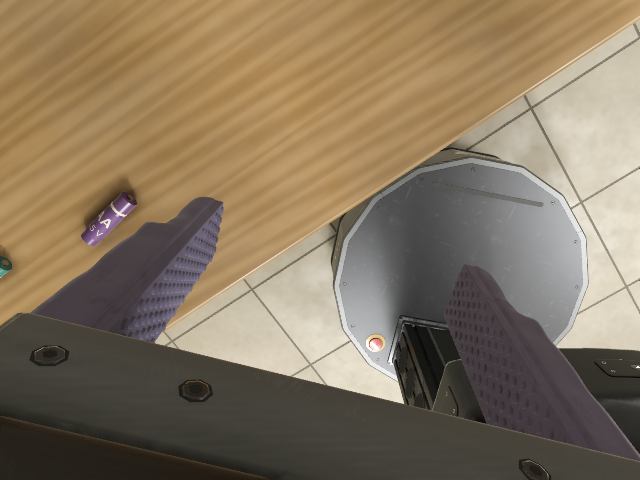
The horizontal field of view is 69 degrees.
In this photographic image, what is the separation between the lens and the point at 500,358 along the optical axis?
0.441ft

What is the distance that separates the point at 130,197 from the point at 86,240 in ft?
0.161

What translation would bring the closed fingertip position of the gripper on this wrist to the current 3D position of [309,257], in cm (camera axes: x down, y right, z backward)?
(4.2, -3.7, -115.0)

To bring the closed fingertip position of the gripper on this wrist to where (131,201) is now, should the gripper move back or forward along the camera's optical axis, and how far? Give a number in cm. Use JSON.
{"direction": "forward", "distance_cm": 17.8}

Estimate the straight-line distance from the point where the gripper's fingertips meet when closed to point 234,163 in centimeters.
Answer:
20.3

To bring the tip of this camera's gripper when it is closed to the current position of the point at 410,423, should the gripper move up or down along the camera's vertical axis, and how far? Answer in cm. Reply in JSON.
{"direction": "down", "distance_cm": 2.0}

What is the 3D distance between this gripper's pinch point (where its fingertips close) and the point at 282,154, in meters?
0.193

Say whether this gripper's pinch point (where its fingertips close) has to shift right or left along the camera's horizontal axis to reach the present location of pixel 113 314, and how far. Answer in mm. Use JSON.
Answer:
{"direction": "left", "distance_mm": 49}

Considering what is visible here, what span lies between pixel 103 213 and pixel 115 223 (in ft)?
0.037

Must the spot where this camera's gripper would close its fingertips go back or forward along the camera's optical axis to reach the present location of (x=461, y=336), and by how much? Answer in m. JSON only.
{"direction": "back", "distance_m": 0.019}

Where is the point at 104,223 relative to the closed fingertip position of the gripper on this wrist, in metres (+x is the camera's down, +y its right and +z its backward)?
(-0.021, -0.173, -0.177)

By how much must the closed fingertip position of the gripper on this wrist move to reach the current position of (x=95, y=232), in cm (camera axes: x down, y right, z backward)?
(-1.4, -18.1, -18.0)

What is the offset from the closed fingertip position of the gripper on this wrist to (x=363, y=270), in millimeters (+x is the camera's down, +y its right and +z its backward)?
(62, 93, -893)

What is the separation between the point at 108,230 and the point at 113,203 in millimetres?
23

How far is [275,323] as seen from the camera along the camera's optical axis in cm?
139.6

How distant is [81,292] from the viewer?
99 mm

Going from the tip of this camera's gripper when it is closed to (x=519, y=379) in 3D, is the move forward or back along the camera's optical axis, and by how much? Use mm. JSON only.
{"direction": "back", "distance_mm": 64}

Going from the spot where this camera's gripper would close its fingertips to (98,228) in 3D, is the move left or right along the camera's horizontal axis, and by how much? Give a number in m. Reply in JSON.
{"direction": "left", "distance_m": 0.178}

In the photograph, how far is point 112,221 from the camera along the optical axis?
1.192 feet

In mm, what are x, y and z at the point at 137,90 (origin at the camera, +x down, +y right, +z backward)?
(-111, -135, -348)
